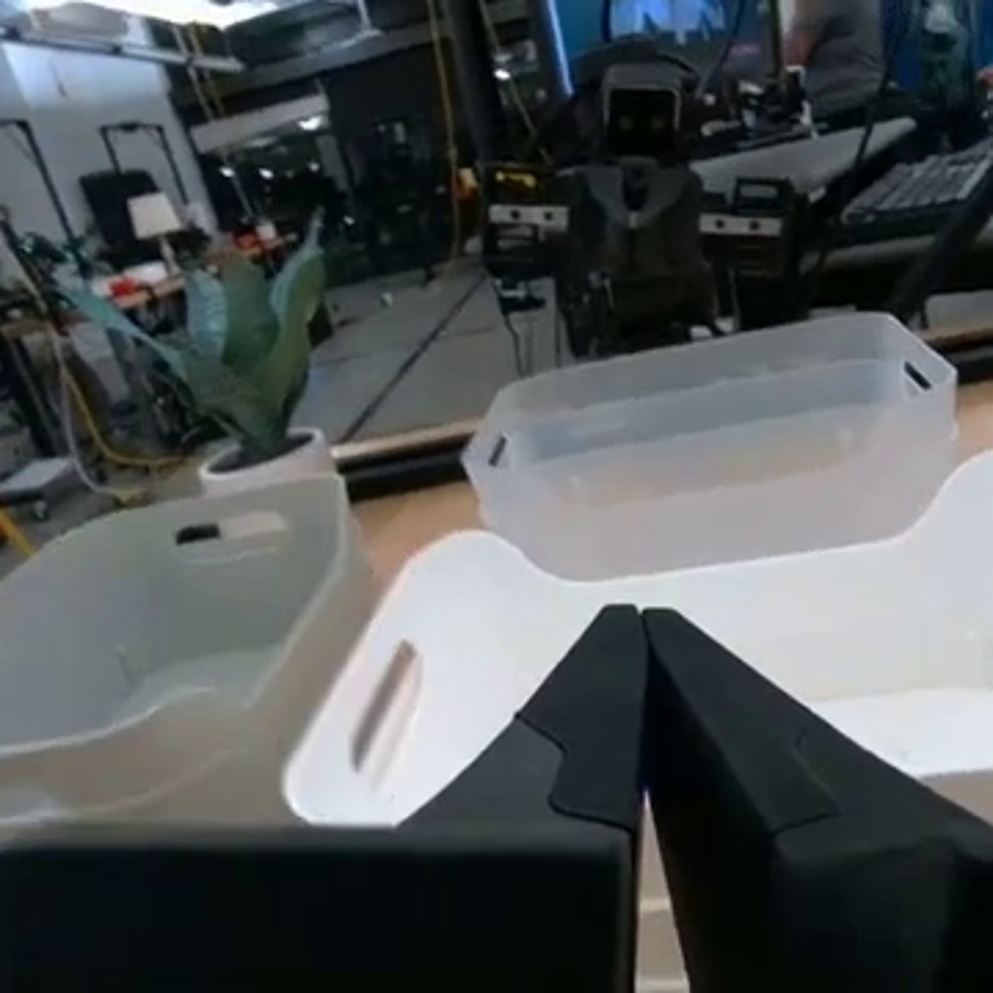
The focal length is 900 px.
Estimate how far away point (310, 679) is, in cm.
31.4
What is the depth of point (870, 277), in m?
0.900
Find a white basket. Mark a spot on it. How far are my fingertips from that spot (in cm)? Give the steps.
Where the fingertips would meet: pixel (636, 661), depth ≈ 11.0 cm
White basket: pixel (721, 404), depth ≈ 44.3 cm
Forward = object depth - fingertip depth = 44.3 - 11.0 = 33.3 cm
Right of the fingertips ≈ 7.3 cm
Down from the fingertips ≈ -6.9 cm
Total distance = sqrt(forward^2 + right^2 + down^2) = sqrt(33.3^2 + 7.3^2 + (-6.9)^2) = 34.8 cm
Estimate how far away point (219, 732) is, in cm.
25.0
